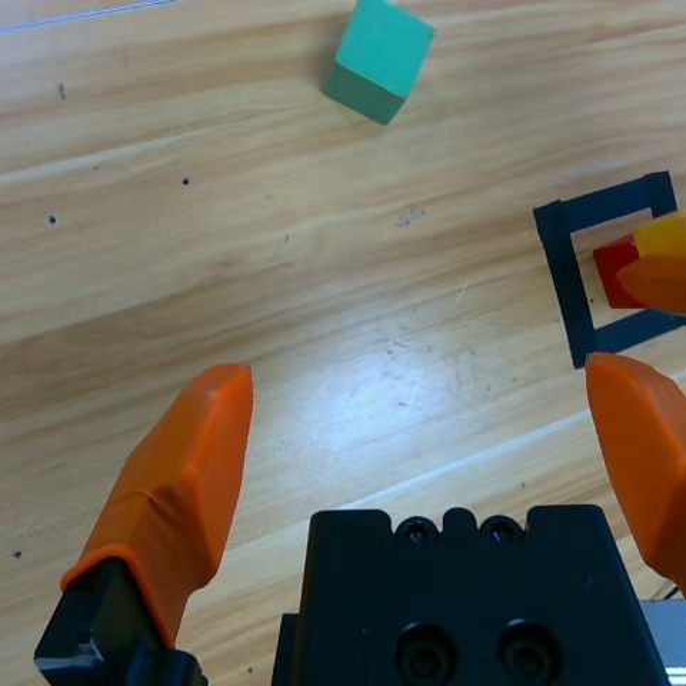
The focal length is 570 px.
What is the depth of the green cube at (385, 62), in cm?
27.1
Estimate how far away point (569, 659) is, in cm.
6.1
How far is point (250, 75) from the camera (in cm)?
29.6
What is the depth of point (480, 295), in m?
0.334
